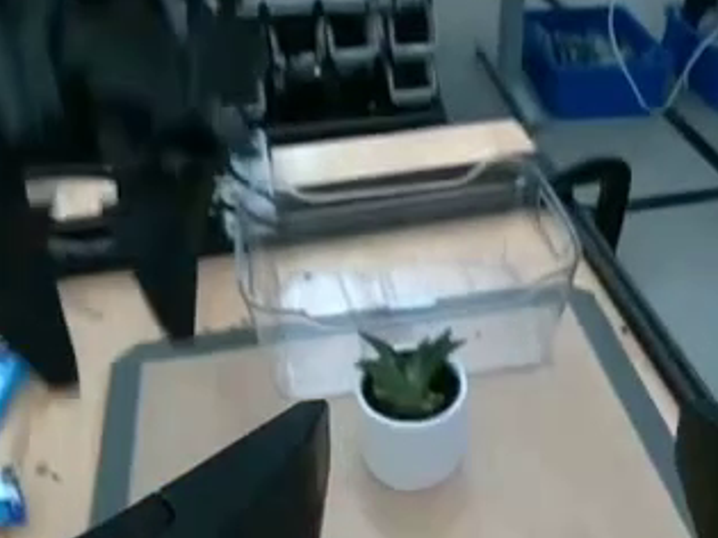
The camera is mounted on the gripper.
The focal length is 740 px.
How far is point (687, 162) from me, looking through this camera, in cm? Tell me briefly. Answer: Roughly 235.3 centimeters.
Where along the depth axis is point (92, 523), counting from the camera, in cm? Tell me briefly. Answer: I'd say 51.3 centimeters.
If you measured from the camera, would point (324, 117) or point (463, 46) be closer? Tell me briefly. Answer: Point (324, 117).
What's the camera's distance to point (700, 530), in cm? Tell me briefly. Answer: About 9.3 centimeters.
